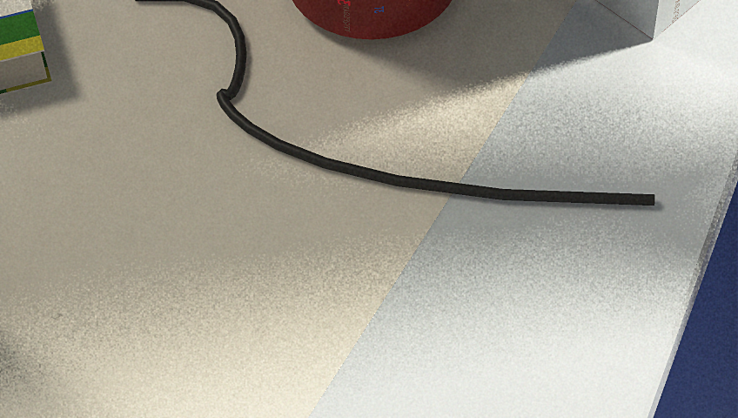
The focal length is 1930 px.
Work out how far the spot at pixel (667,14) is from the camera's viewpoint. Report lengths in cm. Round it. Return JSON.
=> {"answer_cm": 80}
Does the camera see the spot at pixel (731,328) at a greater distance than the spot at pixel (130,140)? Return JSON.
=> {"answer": true}
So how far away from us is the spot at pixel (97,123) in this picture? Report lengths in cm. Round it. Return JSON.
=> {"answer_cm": 78}
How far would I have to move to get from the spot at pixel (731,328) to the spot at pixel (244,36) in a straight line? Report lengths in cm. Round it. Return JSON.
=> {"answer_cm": 75}
